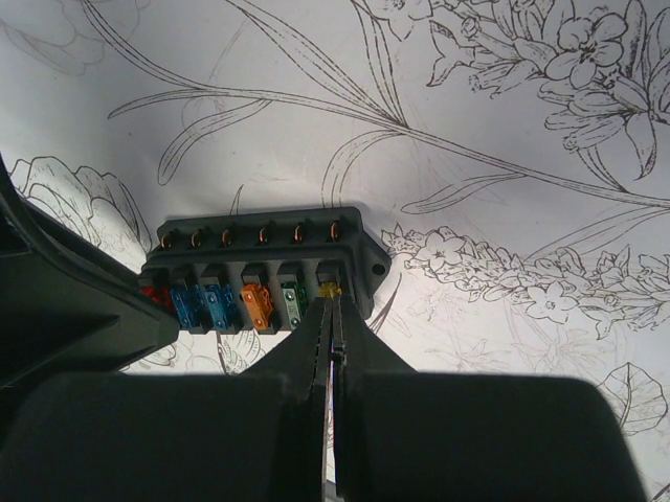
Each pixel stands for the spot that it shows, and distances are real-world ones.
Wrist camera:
Going straight from the point at (386, 357) to the point at (65, 236) covers 136 millimetres.
The distance between the lens and the point at (230, 93) is 159 millimetres.
From where the picture was taken, the point at (551, 272) is about 166 millimetres away.
The distance between the camera and the point at (65, 236) comes out to 156 millimetres.
From the look of it, the point at (250, 299) is 162 millimetres from the camera.
